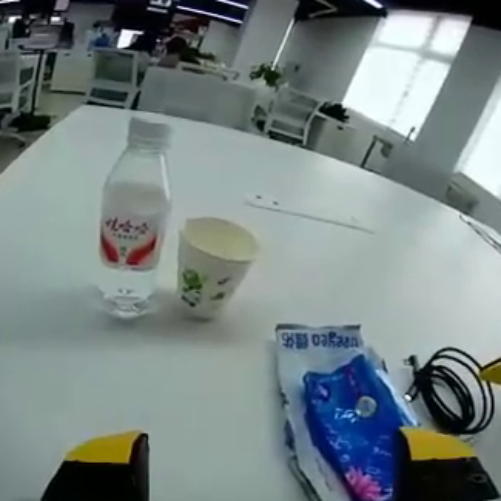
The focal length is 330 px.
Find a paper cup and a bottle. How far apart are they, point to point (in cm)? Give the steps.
Paper cup: pixel (208, 281), depth: about 27.9 cm
Bottle: pixel (136, 187), depth: about 20.3 cm
Gap across the image: about 7.4 cm
Depth gap = 27.9 - 20.3 = 7.6 cm
Total distance = sqrt(gap across the image^2 + depth gap^2) = sqrt(7.4^2 + 7.6^2) = 10.6 cm
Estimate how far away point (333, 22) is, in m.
4.127
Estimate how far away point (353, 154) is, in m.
3.368
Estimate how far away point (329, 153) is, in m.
3.283
